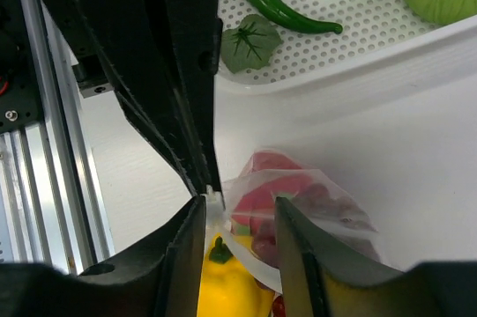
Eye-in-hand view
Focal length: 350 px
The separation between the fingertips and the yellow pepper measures 15 centimetres.
